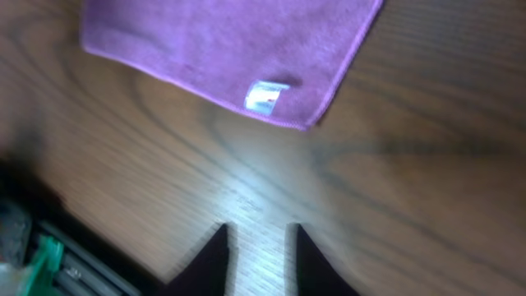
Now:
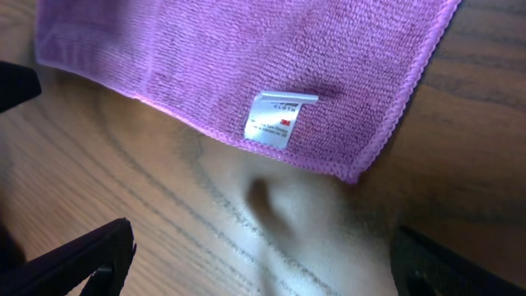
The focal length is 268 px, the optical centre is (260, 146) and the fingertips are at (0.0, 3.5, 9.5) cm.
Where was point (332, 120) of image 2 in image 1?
[296, 99]
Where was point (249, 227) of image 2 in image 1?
[246, 165]
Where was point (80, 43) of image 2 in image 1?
[126, 40]
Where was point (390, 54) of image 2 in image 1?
[328, 65]
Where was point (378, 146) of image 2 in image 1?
[319, 114]
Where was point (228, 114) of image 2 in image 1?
[237, 94]
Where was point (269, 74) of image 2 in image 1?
[263, 71]
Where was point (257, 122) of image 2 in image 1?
[254, 99]
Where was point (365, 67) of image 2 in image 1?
[315, 71]
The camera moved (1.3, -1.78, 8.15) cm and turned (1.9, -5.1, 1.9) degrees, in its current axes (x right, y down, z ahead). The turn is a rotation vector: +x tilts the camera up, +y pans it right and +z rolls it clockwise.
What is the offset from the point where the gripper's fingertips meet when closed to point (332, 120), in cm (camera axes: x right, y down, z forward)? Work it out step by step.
Match in image 1: (296, 99)
Lens distortion: small
Corrected for the turn = (296, 99) rotated by (-1.9, 5.1, -1.9) degrees = (319, 106)
Parallax in y = 106 − 120 = -14 px
Pixels from centre = 106 − 146 = -40 px
Depth = (focal length × move down − pixels from centre × move ahead) / parallax = (268 × (-1.78) − (-40) × 8.15) / (-14) = (-477.04 − (-326)) / (-14) = -151.04 / (-14) = 10.8 cm
Right of the camera = (x − centre x) × depth / focal length = (332 − 260) × 10.8 / 268 = 2.9 cm
Down from the camera = (y − centre y) × depth / focal length = (120 − 146) × 10.8 / 268 = -1.0 cm
From the fingertips = (right, down, depth) − fingertips = (2.9, -1.0, 10.8) − (0.0, 3.5, 9.5) = (2.9, -4.5, 1.3) cm
Between the fingers? no
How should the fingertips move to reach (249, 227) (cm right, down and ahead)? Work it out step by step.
Match in image 1: (246, 165)
Lens distortion: small
Corrected for the turn = (246, 165) rotated by (-1.9, 5.1, -1.9) degrees = (271, 174)
Parallax in y = 174 − 227 = -53 px
Pixels from centre = 174 − 146 = 28 px
Depth = (focal length × move down − pixels from centre × move ahead) / parallax = (268 × (-1.78) − 28 × 8.15) / (-53) = (-477.04 − 228.2) / (-53) = -705.24 / (-53) = 13.3 cm
Right of the camera = (x − centre x) × depth / focal length = (249 − 260) × 13.3 / 268 = -0.5 cm
Down from the camera = (y − centre y) × depth / focal length = (227 − 146) × 13.3 / 268 = 4.0 cm
From the fingertips = (right, down, depth) − fingertips = (-0.5, 4.0, 13.3) − (0.0, 3.5, 9.5) = (-0.5, 0.5, 3.8) cm
Between the fingers? no
